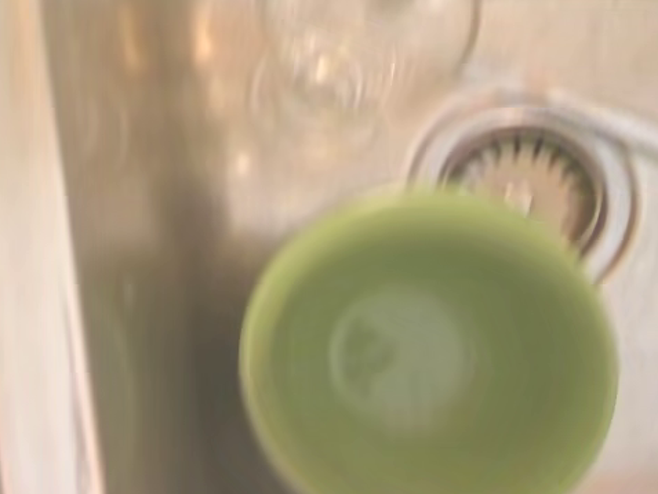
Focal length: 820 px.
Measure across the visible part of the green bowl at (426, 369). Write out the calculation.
Real span ≈ 15.0 cm
Edge pixels: (240, 371), (615, 371)
Apparent span = 615 - 240 = 375 px
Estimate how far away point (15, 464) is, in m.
0.227
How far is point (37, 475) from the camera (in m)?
0.228
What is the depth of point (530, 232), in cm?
33.0
